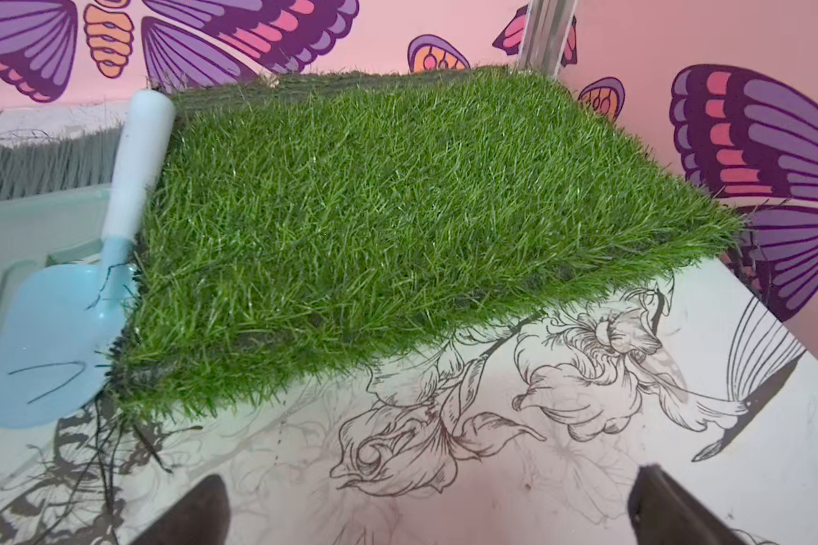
If the gripper were to line up with the small blue trowel, would it shift left or right?
=> Left.
Tell me the along-axis distance from the gripper's tips to the small blue trowel.
=> 104 millimetres.
